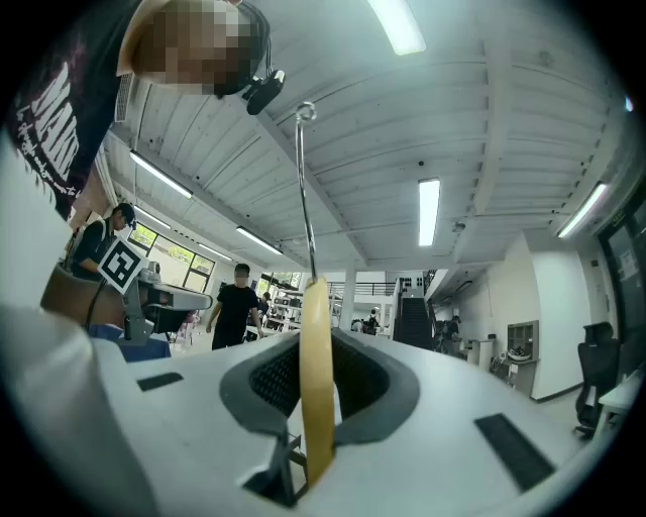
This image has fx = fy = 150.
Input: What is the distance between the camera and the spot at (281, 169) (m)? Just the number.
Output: 1.691
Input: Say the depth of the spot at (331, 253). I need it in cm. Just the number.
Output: 377.9
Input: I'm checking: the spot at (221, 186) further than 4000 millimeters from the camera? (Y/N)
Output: N.
